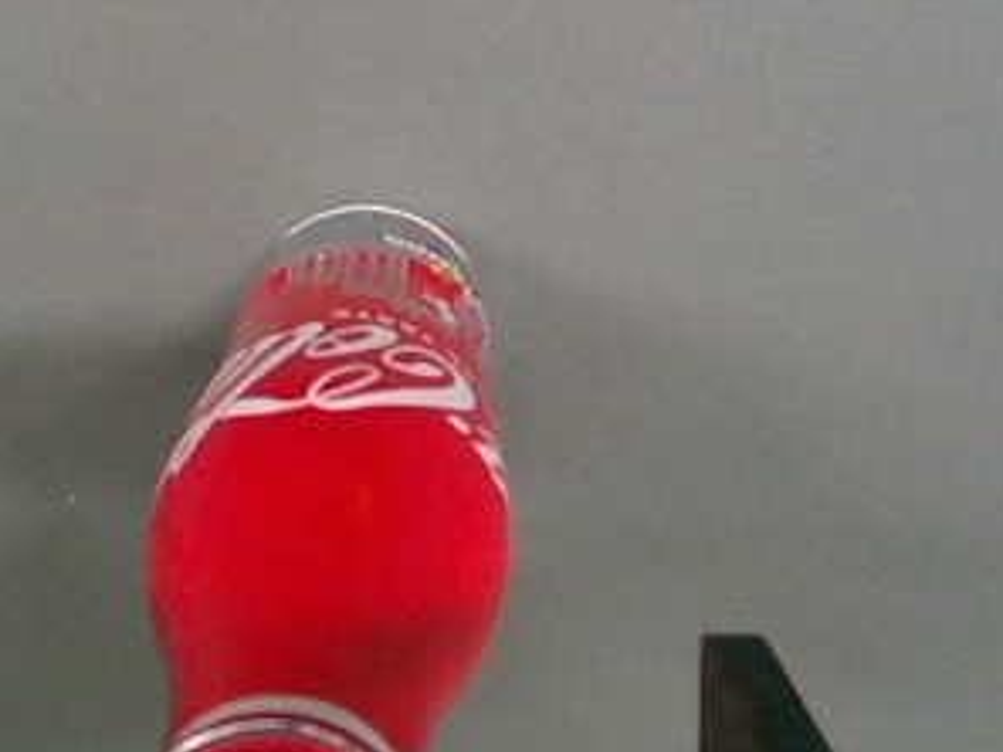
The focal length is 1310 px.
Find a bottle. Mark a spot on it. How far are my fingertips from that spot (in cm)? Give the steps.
Where the fingertips would meet: pixel (306, 664), depth: about 15.5 cm
Bottle: pixel (330, 499), depth: about 15.2 cm
Forward = object depth - fingertip depth = 15.2 - 15.5 = -0.3 cm
Right of the fingertips: about 0.3 cm
Down from the fingertips: about -2.0 cm
Straight-line distance = sqrt(forward^2 + right^2 + down^2) = sqrt((-0.3)^2 + 0.3^2 + (-2.0)^2) = 2.0 cm
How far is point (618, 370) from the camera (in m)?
0.294
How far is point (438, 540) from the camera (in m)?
0.153
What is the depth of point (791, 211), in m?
0.287
